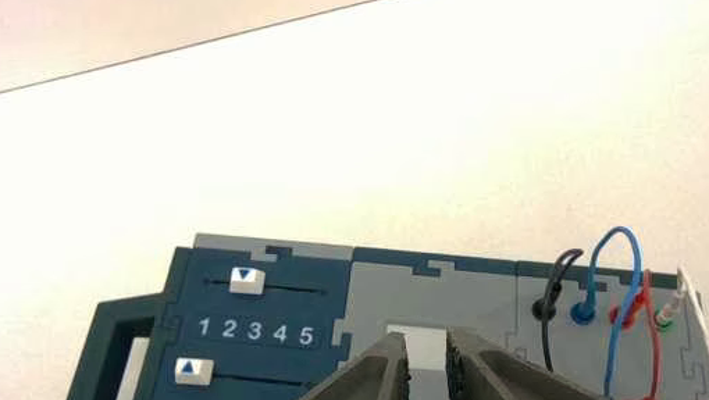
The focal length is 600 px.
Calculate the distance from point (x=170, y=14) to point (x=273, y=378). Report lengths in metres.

It's about 0.374m.

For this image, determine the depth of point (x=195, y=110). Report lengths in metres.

Around 0.547m.

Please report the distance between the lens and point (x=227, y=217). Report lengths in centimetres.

Roughly 48.7cm.

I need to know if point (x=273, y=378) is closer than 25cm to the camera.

No.

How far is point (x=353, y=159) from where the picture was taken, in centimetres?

51.1cm, roughly.

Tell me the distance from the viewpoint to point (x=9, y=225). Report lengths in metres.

Approximately 0.494m.

